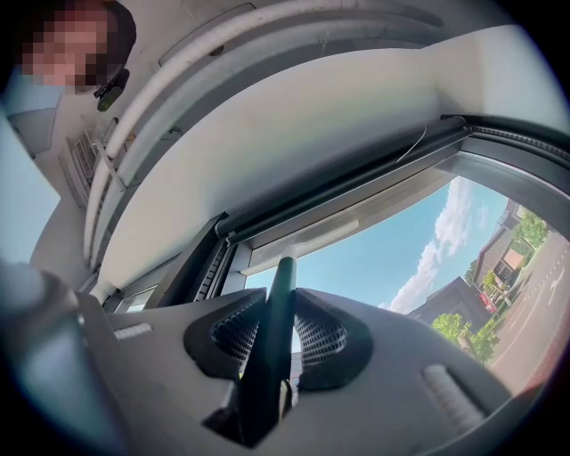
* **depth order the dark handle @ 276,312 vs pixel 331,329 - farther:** dark handle @ 276,312
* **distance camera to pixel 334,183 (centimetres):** 23
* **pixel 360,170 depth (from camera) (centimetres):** 22
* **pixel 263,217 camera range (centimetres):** 27
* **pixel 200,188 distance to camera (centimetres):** 34
